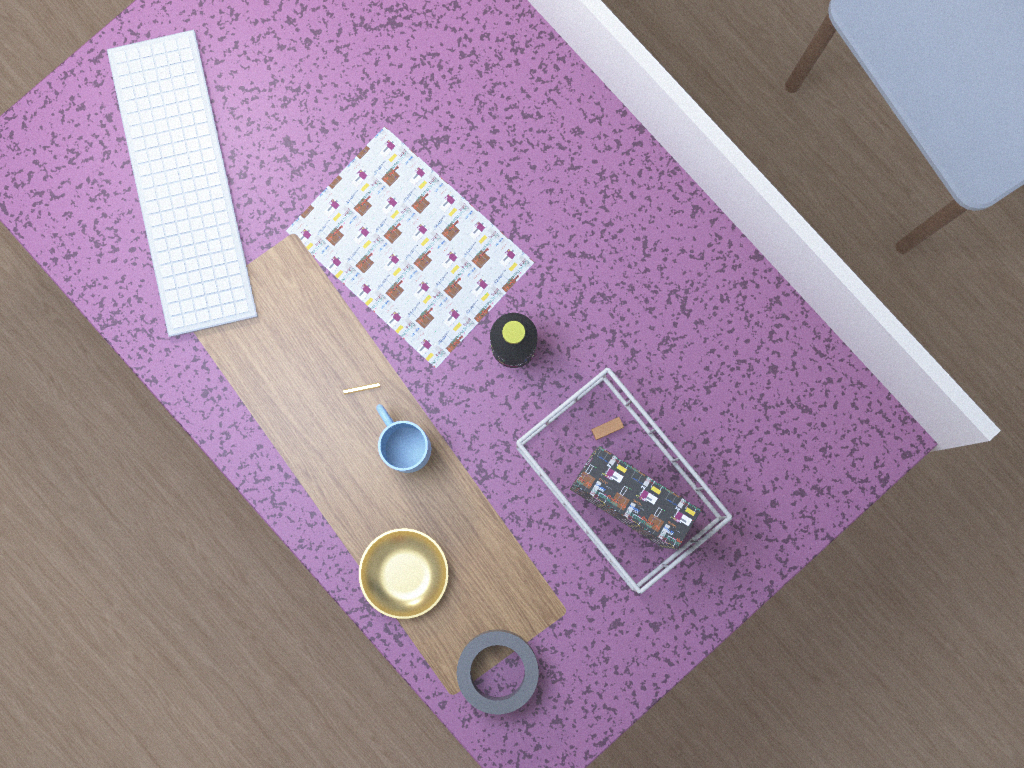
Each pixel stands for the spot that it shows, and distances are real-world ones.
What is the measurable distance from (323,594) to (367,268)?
90.6 cm

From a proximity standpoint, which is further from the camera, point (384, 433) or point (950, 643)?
point (950, 643)

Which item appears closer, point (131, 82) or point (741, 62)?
point (131, 82)

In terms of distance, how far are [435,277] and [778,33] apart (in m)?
1.146

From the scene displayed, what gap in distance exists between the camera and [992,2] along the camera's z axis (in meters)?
2.575

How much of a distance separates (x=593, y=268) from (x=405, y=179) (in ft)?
0.994

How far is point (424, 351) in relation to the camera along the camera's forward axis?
223.9cm

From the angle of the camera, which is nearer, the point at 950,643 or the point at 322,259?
the point at 322,259

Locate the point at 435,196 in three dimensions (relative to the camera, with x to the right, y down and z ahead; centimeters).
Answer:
(-11.1, -27.3, 226.0)

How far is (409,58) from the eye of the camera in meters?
2.279

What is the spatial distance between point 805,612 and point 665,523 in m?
1.026

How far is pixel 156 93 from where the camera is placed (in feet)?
7.405

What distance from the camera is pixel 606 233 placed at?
2255mm

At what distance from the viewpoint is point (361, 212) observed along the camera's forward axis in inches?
88.90

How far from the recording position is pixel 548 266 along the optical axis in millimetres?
2250

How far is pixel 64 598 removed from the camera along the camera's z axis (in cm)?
294.3

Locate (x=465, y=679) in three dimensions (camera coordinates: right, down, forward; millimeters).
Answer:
(-64, 408, 2147)
